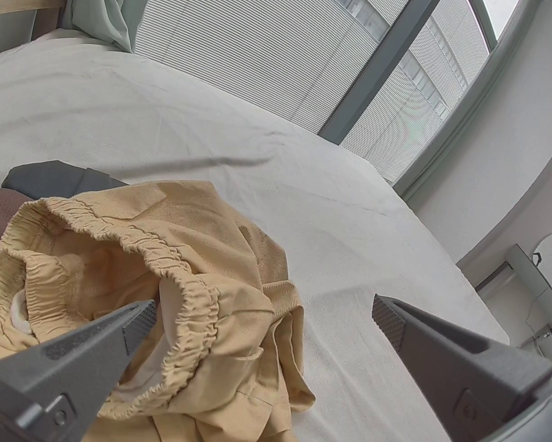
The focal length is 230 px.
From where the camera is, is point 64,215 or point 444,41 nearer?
point 64,215

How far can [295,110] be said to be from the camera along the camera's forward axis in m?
1.309

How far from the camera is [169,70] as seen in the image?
0.757 metres

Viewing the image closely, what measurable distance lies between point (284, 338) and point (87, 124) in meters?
0.436

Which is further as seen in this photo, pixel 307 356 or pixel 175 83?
pixel 175 83

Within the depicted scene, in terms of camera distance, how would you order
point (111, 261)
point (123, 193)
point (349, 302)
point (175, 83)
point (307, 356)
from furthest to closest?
point (175, 83) > point (349, 302) > point (307, 356) > point (123, 193) > point (111, 261)

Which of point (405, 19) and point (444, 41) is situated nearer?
point (405, 19)

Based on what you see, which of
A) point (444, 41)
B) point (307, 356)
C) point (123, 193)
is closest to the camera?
point (123, 193)

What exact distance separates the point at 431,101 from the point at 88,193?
217.0 cm

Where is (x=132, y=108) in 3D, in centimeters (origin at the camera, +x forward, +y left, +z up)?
(41.8, 31.6, 24.0)

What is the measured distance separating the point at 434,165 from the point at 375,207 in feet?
4.704

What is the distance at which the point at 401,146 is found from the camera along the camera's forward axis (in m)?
1.772

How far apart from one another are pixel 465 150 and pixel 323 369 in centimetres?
225.2

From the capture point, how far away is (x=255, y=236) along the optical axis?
27.6 cm

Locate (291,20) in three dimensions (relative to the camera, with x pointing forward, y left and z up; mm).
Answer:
(898, -97, 980)

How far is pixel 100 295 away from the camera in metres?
0.149

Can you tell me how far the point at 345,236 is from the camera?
1.850ft

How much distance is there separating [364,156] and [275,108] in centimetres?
84.3

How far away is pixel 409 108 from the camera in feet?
4.925

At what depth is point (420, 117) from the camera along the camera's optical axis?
5.248ft

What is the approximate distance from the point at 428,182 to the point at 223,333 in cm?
232.8

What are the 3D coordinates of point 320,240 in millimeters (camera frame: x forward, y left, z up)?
(486, -92, -42)

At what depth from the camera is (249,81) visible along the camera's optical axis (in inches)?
42.04
